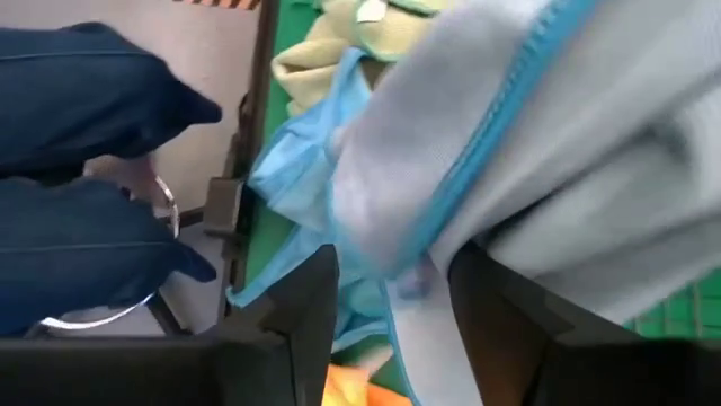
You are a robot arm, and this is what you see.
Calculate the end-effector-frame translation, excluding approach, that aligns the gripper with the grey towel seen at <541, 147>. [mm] Move 31 millimetres right and 39 millimetres up to align with the grey towel seen at <541, 147>.
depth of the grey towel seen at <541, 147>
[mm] It's 82 millimetres away.
